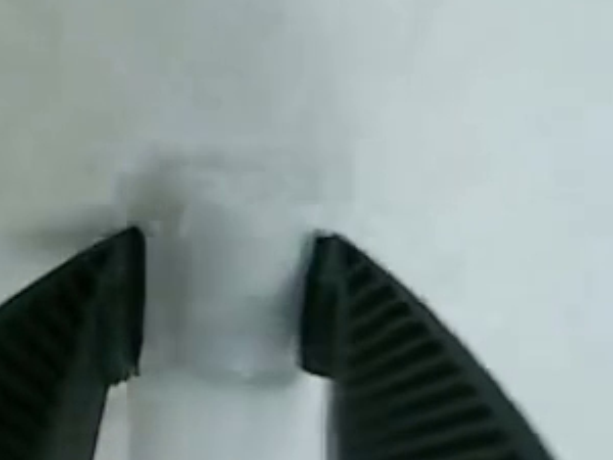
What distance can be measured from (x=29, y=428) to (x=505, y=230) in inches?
2.82

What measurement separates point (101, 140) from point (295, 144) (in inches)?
1.04

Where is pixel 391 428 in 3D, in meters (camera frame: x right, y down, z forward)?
(0.009, 0.021, 0.102)

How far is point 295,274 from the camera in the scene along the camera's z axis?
132 millimetres

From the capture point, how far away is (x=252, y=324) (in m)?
0.132

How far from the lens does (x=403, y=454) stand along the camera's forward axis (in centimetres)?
9.8

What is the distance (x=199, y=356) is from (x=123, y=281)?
0.66 inches

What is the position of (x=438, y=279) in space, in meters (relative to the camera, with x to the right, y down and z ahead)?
(0.019, 0.007, 0.136)

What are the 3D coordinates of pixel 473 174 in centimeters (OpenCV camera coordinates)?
(2.3, -0.8, 13.1)

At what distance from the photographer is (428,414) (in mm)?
103

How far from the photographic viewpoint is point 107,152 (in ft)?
0.401

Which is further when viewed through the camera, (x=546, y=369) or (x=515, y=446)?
(x=546, y=369)

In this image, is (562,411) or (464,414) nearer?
(464,414)

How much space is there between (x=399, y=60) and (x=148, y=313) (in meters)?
0.050

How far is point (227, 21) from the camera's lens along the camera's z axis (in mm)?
118

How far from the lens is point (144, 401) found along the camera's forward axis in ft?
0.443

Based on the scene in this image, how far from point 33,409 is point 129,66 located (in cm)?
4.6

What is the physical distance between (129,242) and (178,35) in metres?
0.030

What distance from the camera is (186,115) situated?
0.401 ft

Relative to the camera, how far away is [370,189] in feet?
0.425
